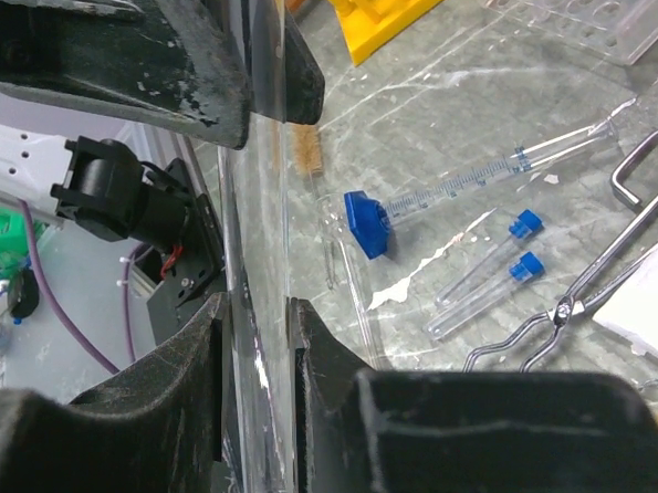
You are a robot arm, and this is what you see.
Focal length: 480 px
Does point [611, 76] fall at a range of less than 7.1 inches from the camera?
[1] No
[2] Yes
[1]
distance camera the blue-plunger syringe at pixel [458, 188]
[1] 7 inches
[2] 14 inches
[2]
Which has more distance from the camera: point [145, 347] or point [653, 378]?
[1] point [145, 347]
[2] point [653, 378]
[1]
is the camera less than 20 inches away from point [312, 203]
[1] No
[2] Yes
[2]
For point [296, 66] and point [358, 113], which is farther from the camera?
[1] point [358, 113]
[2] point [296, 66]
[1]
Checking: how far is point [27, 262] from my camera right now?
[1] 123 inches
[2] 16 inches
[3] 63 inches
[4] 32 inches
[4]
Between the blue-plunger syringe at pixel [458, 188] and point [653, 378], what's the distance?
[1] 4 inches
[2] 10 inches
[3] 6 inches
[3]
